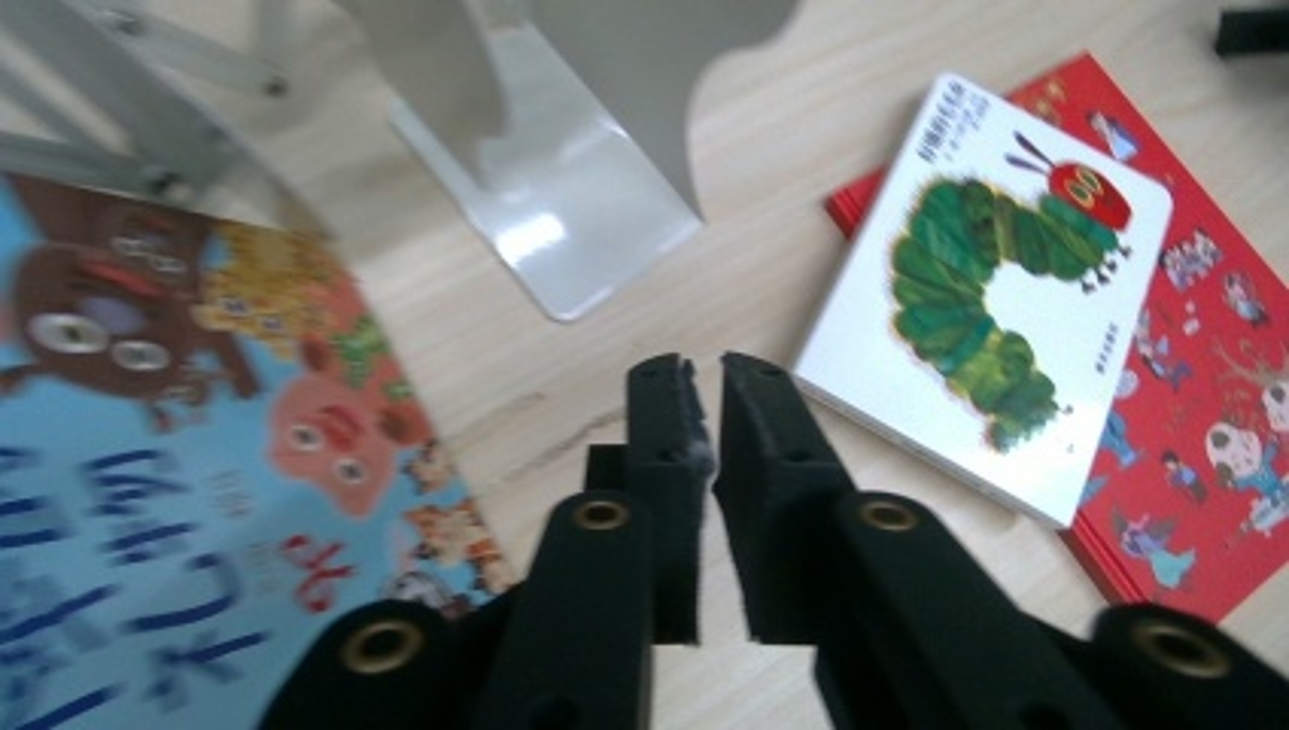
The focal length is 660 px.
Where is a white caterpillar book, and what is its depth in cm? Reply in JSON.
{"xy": [965, 351], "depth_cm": 28.3}
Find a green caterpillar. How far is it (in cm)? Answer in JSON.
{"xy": [974, 232], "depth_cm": 29.9}
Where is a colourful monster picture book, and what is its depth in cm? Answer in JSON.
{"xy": [235, 494], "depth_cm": 18.0}
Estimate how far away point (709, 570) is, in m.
0.27
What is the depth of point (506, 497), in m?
0.27
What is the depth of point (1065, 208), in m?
0.31
